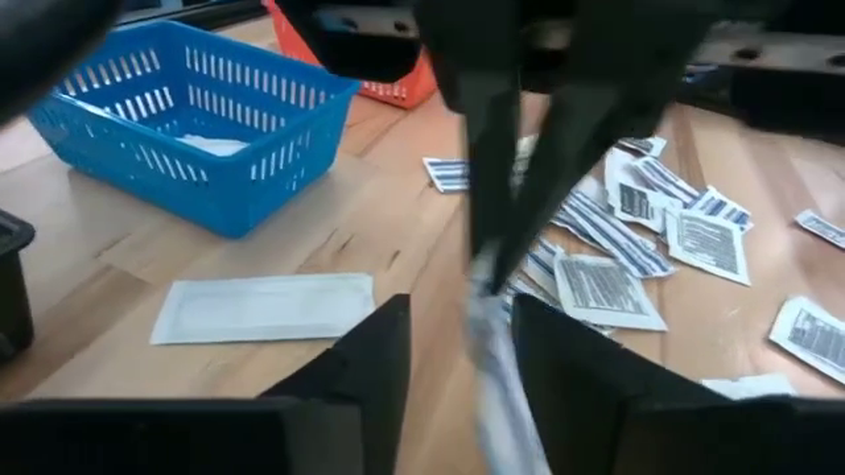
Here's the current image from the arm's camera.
Q1. A robot computes the horizontal offset from the blue-striped packet seen at x=714, y=205 to the plain white packet seen at x=292, y=308 in image pixels, with x increasing rightward. Is that offset negative or positive?
A1. negative

Q2. Would the plain white packet seen at x=292, y=308 be left of centre in a horizontally flipped copy of this image?
A2. no

Q3. Moving sideways, through which edge could the blue-striped packet seen at x=714, y=205 leave the frame only after the longer trip: left or right?
A3. left

Q4. To focus on the blue-striped packet seen at x=714, y=205 instead of the plain white packet seen at x=292, y=308, should a photographer set the lens farther or nearer?
A4. farther

